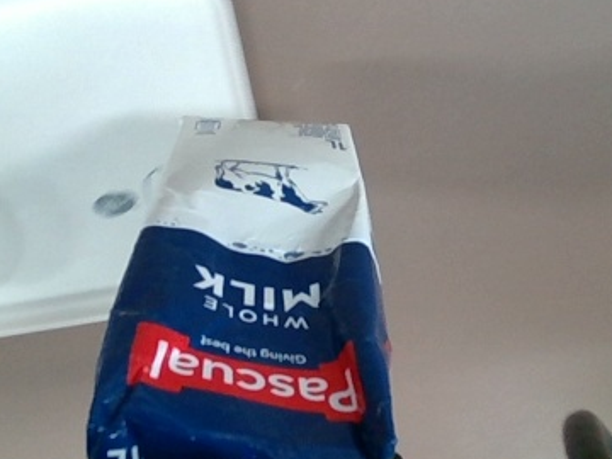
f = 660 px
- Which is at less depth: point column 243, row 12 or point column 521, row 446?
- Point column 243, row 12 is nearer the lens.
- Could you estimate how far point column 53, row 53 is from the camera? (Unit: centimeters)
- Roughly 38.8 centimeters from the viewpoint.
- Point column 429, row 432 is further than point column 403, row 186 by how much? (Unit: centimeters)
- Approximately 9.5 centimeters.
